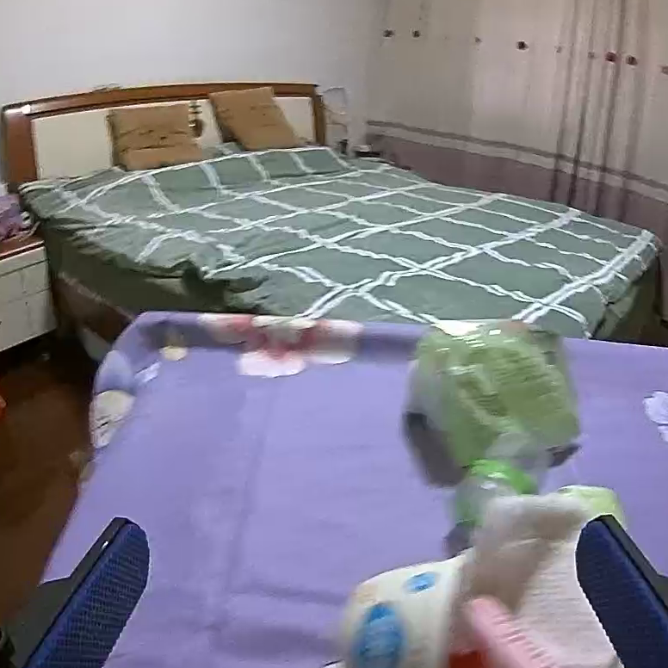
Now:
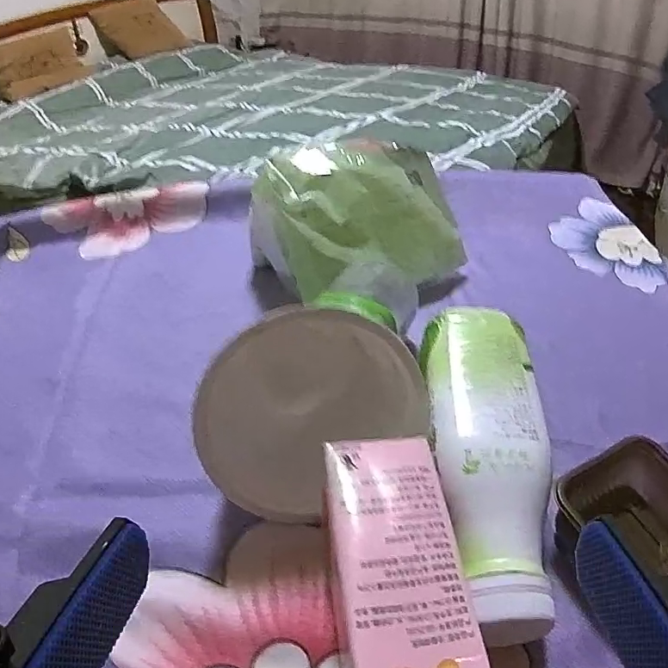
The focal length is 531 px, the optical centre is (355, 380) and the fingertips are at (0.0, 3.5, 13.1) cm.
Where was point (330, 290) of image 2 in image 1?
[485, 457]
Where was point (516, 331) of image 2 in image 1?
[618, 504]
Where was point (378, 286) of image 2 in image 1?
[521, 456]
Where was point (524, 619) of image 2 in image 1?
out of view
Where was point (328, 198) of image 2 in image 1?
[483, 372]
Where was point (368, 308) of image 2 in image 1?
[514, 477]
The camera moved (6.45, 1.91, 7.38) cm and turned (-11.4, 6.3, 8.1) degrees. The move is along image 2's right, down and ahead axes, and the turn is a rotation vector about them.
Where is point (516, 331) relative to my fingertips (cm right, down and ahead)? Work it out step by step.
Match in image 1: (618, 504)
Lens distortion: too large to triangulate
Estimated depth ≈ 24.3 cm
Right of the camera ≈ 7.7 cm
Down from the camera ≈ -2.3 cm
From the fingertips = (right, down, depth) - fingertips = (7.7, -2.3, 24.3) - (0.0, 3.5, 13.1) = (7.7, -5.8, 11.2) cm
Between the fingers? no
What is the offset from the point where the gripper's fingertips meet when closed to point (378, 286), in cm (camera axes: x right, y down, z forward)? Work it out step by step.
Match in image 1: (521, 456)
Lens distortion: too large to triangulate
Estimated depth ≈ 28.5 cm
Right of the camera = (x - centre x) * depth / focal length = (378 - 355) * 28.5 / 531 = 1.2 cm
Down from the camera = (y - centre y) * depth / focal length = (286 - 380) * 28.5 / 531 = -5.0 cm
From the fingertips = (right, down, depth) - fingertips = (1.2, -5.0, 28.5) - (0.0, 3.5, 13.1) = (1.2, -8.5, 15.4) cm
Between the fingers? no
